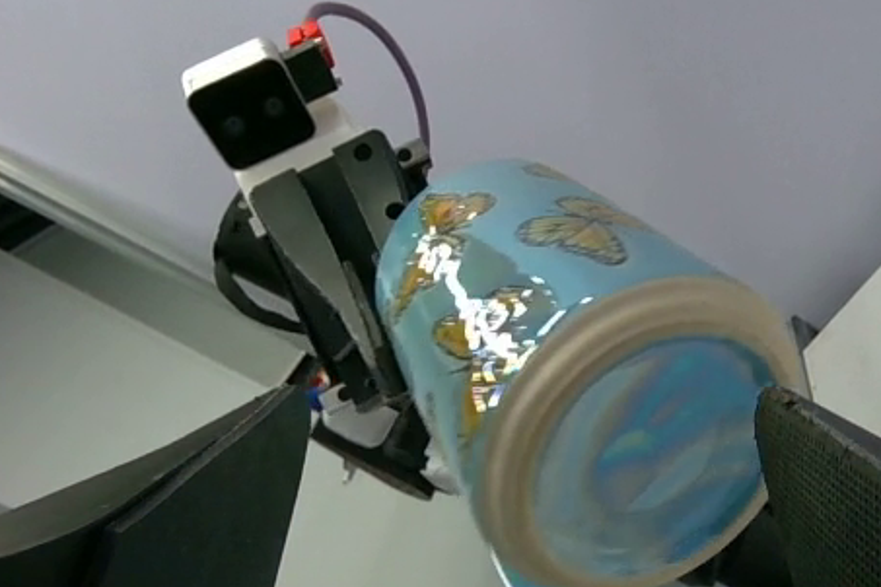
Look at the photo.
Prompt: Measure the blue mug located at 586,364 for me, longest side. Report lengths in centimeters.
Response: 12.4

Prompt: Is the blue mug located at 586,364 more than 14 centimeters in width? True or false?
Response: False

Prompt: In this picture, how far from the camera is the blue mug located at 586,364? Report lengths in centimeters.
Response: 15.3

